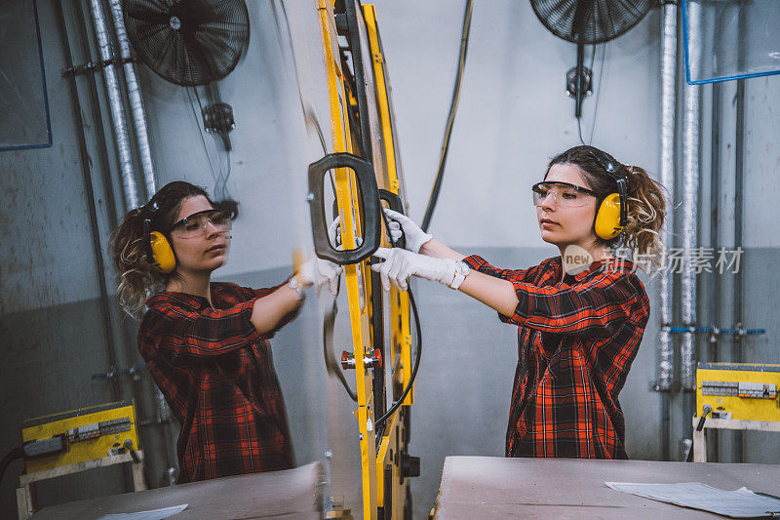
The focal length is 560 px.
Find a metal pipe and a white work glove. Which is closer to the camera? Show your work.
Metal pipe: at (715, 231), depth ≈ 152.5 cm
White work glove: at (411, 266), depth ≈ 125.3 cm
Compare the depths: 125.3 < 152.5
Closer: white work glove
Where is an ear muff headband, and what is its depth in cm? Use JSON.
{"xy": [611, 203], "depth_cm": 134.5}
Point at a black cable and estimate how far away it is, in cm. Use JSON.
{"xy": [417, 333], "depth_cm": 132.2}
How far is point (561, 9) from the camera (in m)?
1.500
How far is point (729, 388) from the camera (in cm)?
150.8
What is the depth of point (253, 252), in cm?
89.3
